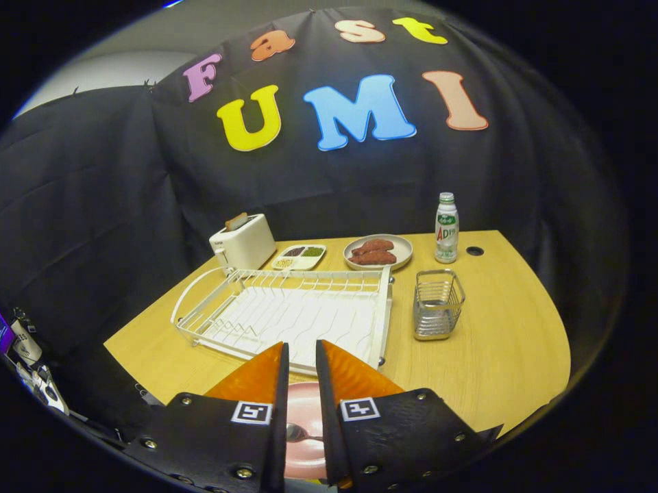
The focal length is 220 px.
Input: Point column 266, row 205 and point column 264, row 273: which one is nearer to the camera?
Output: In the depth comparison of point column 266, row 205 and point column 264, row 273, the closer one is point column 264, row 273.
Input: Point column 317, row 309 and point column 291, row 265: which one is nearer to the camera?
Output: In the depth comparison of point column 317, row 309 and point column 291, row 265, the closer one is point column 317, row 309.
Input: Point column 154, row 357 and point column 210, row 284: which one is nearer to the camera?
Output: In the depth comparison of point column 154, row 357 and point column 210, row 284, the closer one is point column 154, row 357.
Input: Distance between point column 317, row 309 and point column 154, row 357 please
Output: Measured in 3D, the distance from point column 317, row 309 to point column 154, row 357 is 0.407 metres.
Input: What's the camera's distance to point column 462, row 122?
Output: Point column 462, row 122 appears at a camera distance of 0.559 metres.
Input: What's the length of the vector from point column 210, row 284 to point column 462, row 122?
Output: As the crow flies, point column 210, row 284 to point column 462, row 122 is 1.073 metres.
